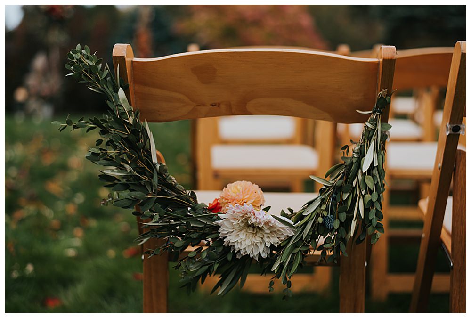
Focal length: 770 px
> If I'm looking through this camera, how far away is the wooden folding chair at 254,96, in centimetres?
120.7 centimetres.
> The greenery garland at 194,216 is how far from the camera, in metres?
1.190 metres.
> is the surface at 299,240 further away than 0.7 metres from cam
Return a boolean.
True
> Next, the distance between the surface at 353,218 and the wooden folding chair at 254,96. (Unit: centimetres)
24.3 centimetres.
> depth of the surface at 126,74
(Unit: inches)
46.4 inches.
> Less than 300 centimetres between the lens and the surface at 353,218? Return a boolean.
True
